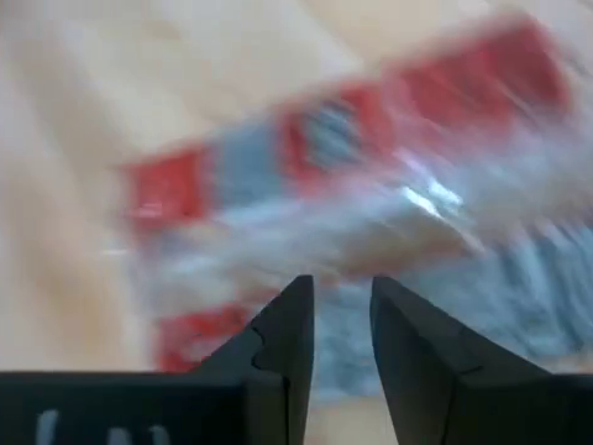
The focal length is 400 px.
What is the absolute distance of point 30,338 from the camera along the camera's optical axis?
0.586 ft

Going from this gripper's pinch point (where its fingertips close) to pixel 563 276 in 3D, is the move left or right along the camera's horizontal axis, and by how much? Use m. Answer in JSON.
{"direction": "right", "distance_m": 0.067}

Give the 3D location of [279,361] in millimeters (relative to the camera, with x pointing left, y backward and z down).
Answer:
(3, -63, 22)

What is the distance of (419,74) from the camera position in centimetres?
14.1

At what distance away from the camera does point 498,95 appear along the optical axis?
5.17 inches

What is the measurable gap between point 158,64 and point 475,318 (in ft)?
0.53

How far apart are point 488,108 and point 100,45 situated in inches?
6.84

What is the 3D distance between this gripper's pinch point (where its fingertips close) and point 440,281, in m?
0.04

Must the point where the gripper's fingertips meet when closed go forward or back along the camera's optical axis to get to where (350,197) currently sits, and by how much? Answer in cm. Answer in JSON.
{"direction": "forward", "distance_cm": 3.4}

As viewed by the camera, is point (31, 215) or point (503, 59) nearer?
point (503, 59)

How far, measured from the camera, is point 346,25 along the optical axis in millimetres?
150

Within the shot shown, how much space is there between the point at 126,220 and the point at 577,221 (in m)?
0.17

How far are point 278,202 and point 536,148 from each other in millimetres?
88

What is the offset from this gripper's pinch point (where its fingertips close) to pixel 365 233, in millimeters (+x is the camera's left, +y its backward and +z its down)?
(-11, -30, -15)

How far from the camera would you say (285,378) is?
64 millimetres

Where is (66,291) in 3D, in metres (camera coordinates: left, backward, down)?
(0.101, -0.177, 0.030)

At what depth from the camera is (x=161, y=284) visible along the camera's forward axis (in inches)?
6.42

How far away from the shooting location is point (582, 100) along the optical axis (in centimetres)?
12.2

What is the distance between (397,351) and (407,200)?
0.07m

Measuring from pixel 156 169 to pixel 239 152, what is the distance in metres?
0.04

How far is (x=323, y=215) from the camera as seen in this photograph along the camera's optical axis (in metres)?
0.14

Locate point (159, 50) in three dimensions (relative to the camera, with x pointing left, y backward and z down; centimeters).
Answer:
(6.1, -17.8, -7.6)

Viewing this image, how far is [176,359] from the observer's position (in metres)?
0.16

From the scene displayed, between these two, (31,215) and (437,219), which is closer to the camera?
(437,219)
